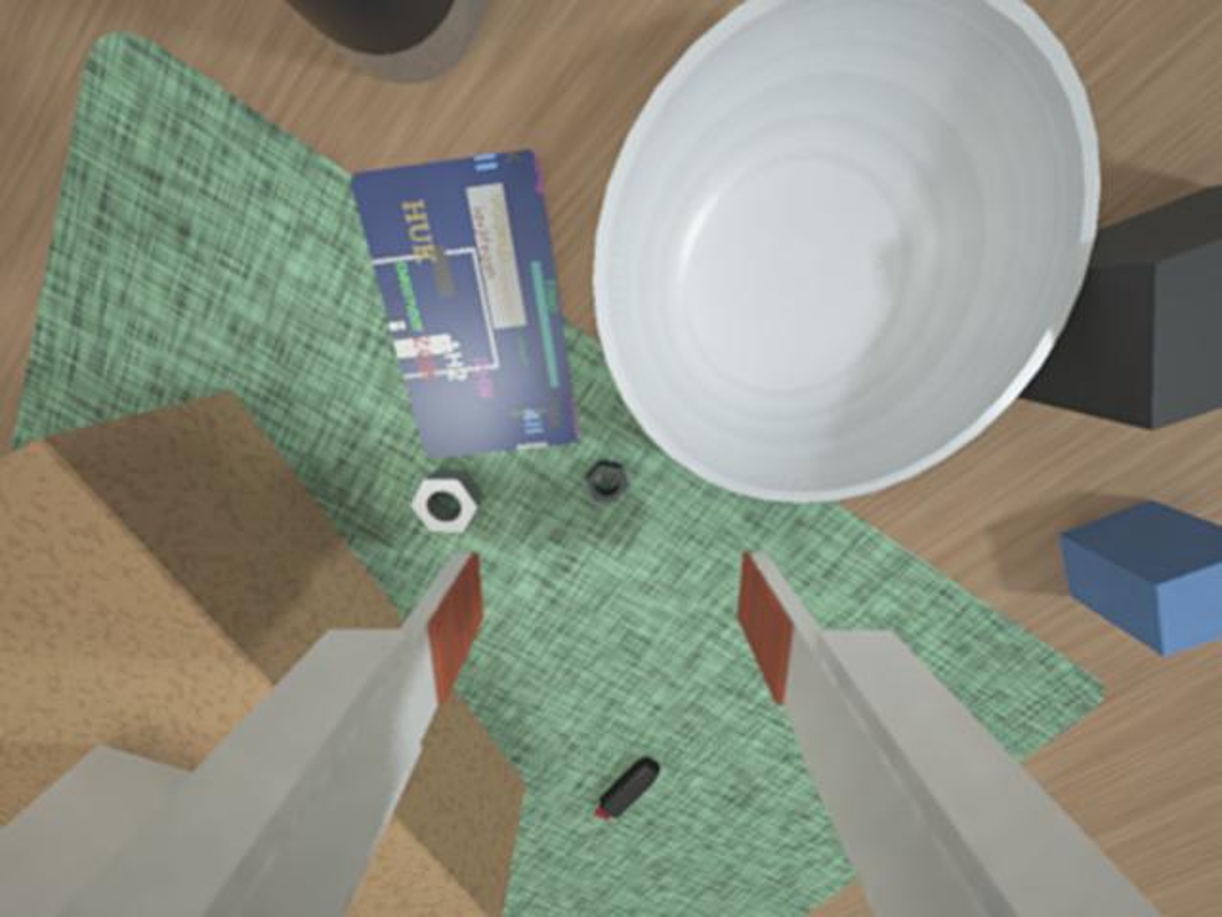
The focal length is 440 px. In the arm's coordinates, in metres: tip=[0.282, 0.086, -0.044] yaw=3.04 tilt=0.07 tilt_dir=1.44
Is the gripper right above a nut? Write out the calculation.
Nut: at (602, 491)
Spot straight below the gripper: (610, 529)
Gap right in the picture ≈ -0.003 m
Gap up in the picture ≈ 0.017 m
Picture right, in the arm's axes = (cos(yaw), sin(yaw)) = (cos(3.04), sin(3.04)) = (-0.995, 0.101)
Picture up, in the arm's axes = (-sin(yaw), cos(yaw)) = (-0.101, -0.995)
Move = gap right * picture right + gap up * picture up = -0.003 * (-0.995, 0.101) + 0.017 * (-0.101, -0.995) = (0.001, -0.017) m
Target = tip + move = (0.282, 0.086) + (0.001, -0.017) = (0.283, 0.069) m
Distance to move = sqrt(0.001^2 + (-0.017)^2) = 0.017 m
Lined up (within 0.02 m)? 0.017 < 0.02, so yes
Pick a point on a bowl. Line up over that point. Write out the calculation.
Bowl: at (844, 237)
Spot straight below the gripper: (610, 529)
Gap right in the picture ≈ 0.067 m
Gap up in the picture ≈ 0.097 m
Picture right, in the arm's axes = (cos(yaw), sin(yaw)) = (cos(3.04), sin(3.04)) = (-0.995, 0.101)
Picture up, in the arm's axes = (-sin(yaw), cos(yaw)) = (-0.101, -0.995)
Move = gap right * picture right + gap up * picture up = 0.067 * (-0.995, 0.101) + 0.097 * (-0.101, -0.995) = (-0.076, -0.090) m
Target = tip + move = (0.282, 0.086) + (-0.076, -0.090) = (0.206, -0.004) m
Distance to move = sqrt((-0.076)^2 + (-0.090)^2) = 0.118 m
Lined up before the move (within 0.02 m)? 0.118 >= 0.02, so no
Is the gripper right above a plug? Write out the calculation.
Plug: at (629, 788)
Spot straight below the gripper: (610, 529)
Gap right in the picture ≈ 0.009 m
Gap up in the picture ≈ -0.130 m
Picture right, in the arm's axes = (cos(yaw), sin(yaw)) = (cos(3.04), sin(3.04)) = (-0.995, 0.101)
Picture up, in the arm's axes = (-sin(yaw), cos(yaw)) = (-0.101, -0.995)
Move = gap right * picture right + gap up * picture up = 0.009 * (-0.995, 0.101) + (-0.130) * (-0.101, -0.995) = (0.004, 0.130) m
Target = tip + move = (0.282, 0.086) + (0.004, 0.130) = (0.286, 0.216) m
Distance to move = sqrt(0.004^2 + 0.130^2) = 0.130 m
Lined up (within 0.02 m)? 0.130 >= 0.02, so no
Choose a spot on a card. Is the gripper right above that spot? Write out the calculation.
Card: at (472, 300)
Spot straight below the gripper: (610, 529)
Gap right in the picture ≈ -0.042 m
Gap up in the picture ≈ 0.080 m
Picture right, in the arm's axes = (cos(yaw), sin(yaw)) = (cos(3.04), sin(3.04)) = (-0.995, 0.101)
Picture up, in the arm's axes = (-sin(yaw), cos(yaw)) = (-0.101, -0.995)
Move = gap right * picture right + gap up * picture up = -0.042 * (-0.995, 0.101) + 0.080 * (-0.101, -0.995) = (0.034, -0.084) m
Target = tip + move = (0.282, 0.086) + (0.034, -0.084) = (0.316, 0.002) m
Distance to move = sqrt(0.034^2 + (-0.084)^2) = 0.091 m
Lined up (within 0.02 m)? 0.091 >= 0.02, so no
